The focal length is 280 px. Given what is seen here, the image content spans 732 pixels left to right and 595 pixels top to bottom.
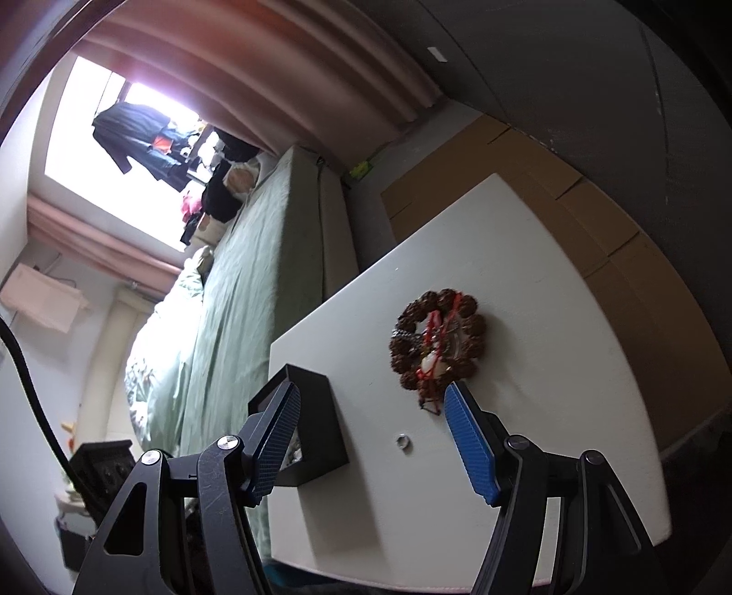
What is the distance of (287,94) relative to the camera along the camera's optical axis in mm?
1050

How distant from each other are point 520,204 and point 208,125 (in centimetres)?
177.3

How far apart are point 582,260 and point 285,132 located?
1.461 m

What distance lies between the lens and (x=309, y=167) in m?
1.181

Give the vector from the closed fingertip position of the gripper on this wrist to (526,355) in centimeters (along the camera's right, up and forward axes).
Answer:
(11.0, 0.8, 4.8)

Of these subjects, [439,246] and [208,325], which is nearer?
[439,246]

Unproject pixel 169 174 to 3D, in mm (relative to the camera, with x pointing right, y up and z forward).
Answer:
(-1431, 1001, 1435)

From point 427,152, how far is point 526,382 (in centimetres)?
126.6

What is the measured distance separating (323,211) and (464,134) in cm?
70.7

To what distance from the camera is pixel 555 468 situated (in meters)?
0.063

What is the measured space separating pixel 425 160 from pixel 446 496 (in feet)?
4.175

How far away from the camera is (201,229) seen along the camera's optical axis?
5.425 feet

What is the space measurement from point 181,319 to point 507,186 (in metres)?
1.474

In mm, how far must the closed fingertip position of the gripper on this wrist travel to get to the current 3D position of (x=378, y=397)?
140

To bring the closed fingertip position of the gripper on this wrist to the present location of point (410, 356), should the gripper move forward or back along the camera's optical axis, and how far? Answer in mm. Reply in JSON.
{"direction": "forward", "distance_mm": 109}

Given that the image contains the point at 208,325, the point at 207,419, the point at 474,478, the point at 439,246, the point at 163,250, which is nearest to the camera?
the point at 474,478

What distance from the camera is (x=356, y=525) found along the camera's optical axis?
212 mm

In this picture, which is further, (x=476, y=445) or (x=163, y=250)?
(x=163, y=250)

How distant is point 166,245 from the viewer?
5.463 feet

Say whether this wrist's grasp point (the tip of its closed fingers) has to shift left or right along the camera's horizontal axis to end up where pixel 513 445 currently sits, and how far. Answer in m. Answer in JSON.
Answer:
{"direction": "right", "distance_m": 0.042}

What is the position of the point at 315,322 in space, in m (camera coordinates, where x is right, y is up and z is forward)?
(-0.077, -0.010, 0.392)

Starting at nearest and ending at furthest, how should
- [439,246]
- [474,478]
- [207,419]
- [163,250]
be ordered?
[474,478]
[439,246]
[207,419]
[163,250]

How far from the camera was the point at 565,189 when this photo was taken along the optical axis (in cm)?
59.3

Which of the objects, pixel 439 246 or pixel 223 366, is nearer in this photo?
pixel 439 246

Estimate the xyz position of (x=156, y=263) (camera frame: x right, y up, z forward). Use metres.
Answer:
(-1.616, 0.389, 1.652)

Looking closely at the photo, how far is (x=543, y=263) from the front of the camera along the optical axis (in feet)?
0.616

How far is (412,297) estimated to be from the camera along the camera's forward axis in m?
0.280
